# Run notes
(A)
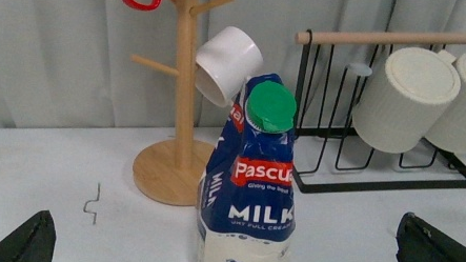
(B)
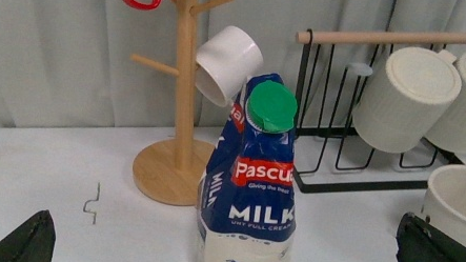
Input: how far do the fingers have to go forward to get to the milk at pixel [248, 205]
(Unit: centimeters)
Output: 13.5 cm
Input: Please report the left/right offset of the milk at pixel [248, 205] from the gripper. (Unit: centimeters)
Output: 3.6 cm to the right
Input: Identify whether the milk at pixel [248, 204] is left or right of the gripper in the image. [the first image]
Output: right
